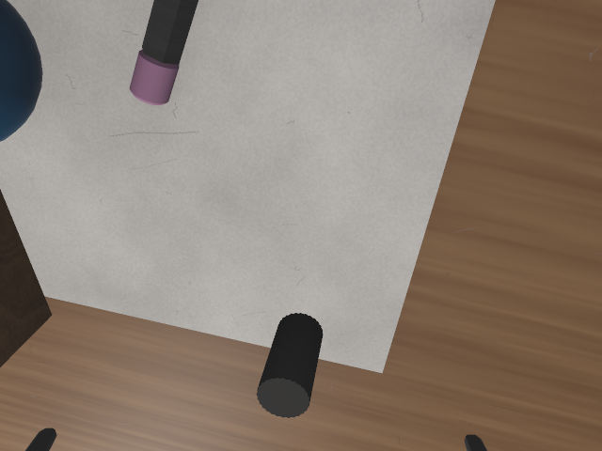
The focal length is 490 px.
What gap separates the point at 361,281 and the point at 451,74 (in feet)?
0.217

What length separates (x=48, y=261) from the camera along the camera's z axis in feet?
0.563

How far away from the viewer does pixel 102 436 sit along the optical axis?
214 millimetres

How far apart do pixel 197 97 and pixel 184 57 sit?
1.1 cm

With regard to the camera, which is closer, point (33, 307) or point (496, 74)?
point (496, 74)

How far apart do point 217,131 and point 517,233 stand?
0.090 meters

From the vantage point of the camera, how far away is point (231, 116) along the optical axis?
0.447 feet

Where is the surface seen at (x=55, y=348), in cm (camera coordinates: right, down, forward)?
(-9.6, 4.8, 19.3)

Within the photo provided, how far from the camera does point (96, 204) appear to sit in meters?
0.157

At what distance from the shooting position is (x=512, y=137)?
0.128 meters

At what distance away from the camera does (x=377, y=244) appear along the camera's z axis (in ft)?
0.483

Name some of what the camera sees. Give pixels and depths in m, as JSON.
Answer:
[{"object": "cap", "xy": [291, 366], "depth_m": 0.142}]

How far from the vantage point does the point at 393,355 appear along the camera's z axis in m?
0.167

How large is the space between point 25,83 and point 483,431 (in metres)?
0.180

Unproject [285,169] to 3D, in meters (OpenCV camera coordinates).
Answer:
(-0.004, -0.016, 0.141)

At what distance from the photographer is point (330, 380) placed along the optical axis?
177 millimetres

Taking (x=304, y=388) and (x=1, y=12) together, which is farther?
(x=304, y=388)

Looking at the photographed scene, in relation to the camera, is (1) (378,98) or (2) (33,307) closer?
(1) (378,98)
